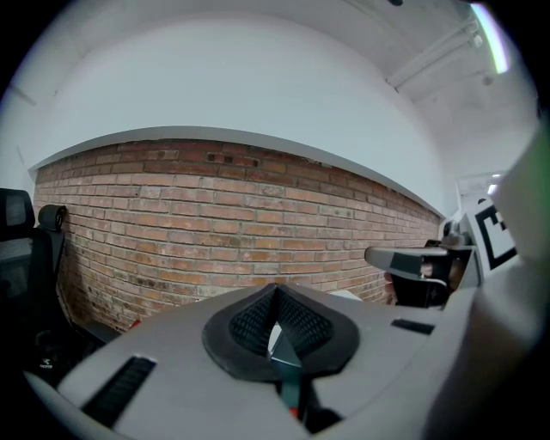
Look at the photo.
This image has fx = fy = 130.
the spot at (292, 229) depth: 0.590 m.
estimated 3D distance, the spot at (253, 252) to the spot at (292, 229): 0.200 m.
more remote of the spot at (312, 292) and the spot at (263, 246): The spot at (263, 246).
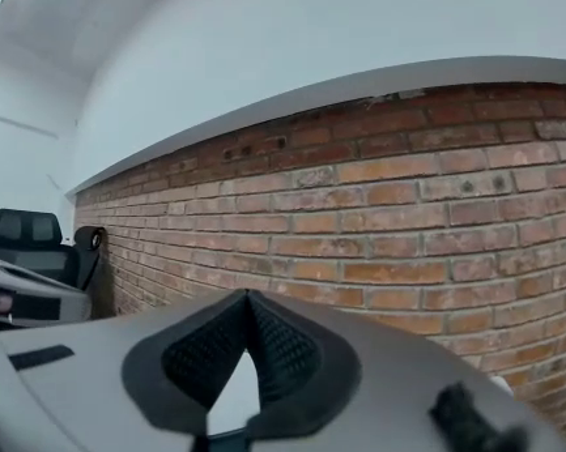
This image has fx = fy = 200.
the spot at (182, 254) depth: 0.689 m.
estimated 3D distance, the spot at (371, 124) to the spot at (207, 205): 0.557 m.
more remote of the spot at (113, 203) and the spot at (207, 205): The spot at (113, 203).
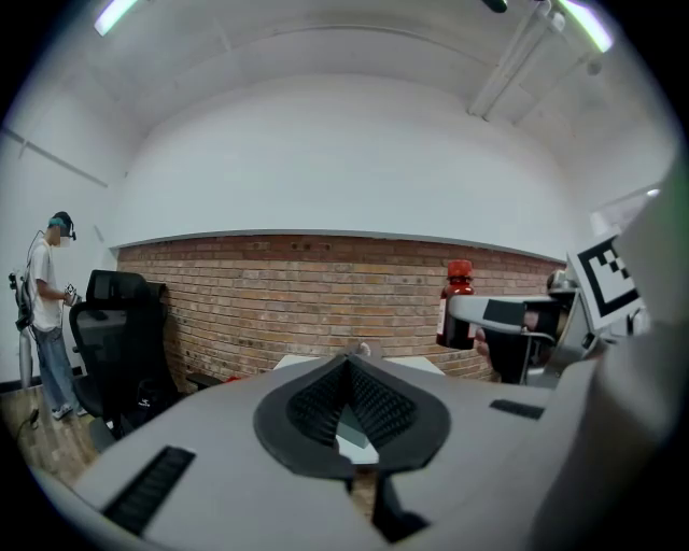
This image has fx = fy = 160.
the spot at (329, 137) depth: 0.819 m.
estimated 3D distance, the spot at (329, 137) to the spot at (307, 345): 1.255 m.
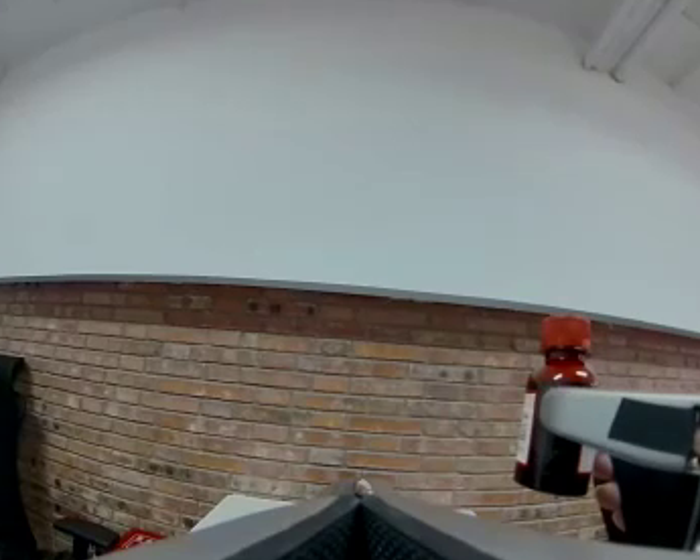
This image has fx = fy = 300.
the spot at (199, 343) depth: 0.960 m.
estimated 3D distance, the spot at (199, 343) to the spot at (496, 293): 0.965 m.
